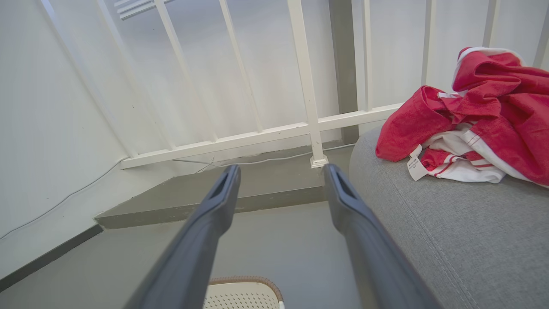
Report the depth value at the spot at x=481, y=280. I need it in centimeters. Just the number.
18.8
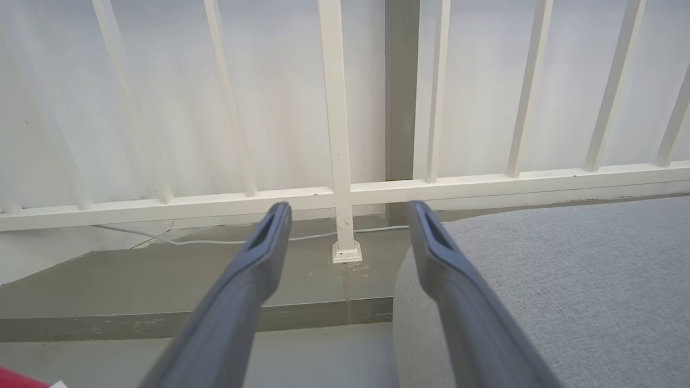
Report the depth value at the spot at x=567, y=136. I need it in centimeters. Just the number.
89.5
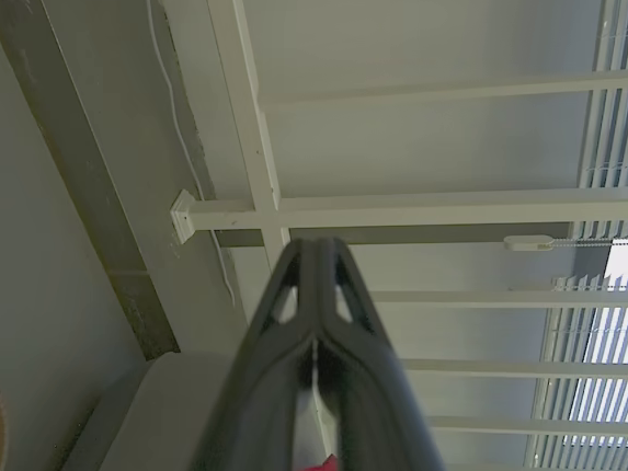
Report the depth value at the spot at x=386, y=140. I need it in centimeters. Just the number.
107.2
